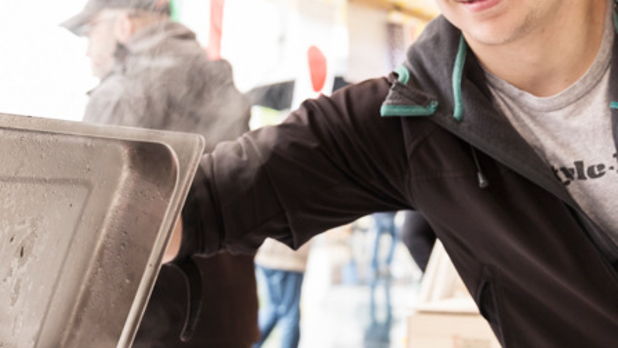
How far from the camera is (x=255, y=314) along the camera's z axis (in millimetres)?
3485

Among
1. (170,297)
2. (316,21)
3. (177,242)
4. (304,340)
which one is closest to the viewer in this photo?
(177,242)

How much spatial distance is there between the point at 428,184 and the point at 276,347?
9.33m

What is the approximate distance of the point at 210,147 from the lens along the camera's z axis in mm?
3300

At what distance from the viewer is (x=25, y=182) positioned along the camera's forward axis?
1498 mm

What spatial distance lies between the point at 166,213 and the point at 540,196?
831mm

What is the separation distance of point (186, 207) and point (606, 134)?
0.89 meters

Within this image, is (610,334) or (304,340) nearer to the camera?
(610,334)

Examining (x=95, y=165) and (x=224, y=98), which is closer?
(x=95, y=165)

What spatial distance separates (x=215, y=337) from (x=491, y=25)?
1747 millimetres

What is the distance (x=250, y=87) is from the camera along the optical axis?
6716 millimetres

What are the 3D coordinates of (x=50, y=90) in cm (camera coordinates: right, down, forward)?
(-110, -36, 383)

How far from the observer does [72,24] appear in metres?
3.67

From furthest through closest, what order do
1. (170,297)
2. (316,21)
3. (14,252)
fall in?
(316,21)
(170,297)
(14,252)

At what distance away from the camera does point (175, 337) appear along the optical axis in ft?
10.1

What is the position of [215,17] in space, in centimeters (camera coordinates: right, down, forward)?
(-66, -110, 650)

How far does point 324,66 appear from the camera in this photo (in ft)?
24.3

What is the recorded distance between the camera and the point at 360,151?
7.19 ft

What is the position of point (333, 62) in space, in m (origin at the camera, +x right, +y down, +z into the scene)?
(0.19, -0.90, 7.57)

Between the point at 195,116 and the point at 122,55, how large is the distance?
424 millimetres

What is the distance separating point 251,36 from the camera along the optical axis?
22.8ft

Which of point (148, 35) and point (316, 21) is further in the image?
point (316, 21)

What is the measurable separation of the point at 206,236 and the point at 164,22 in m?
1.62
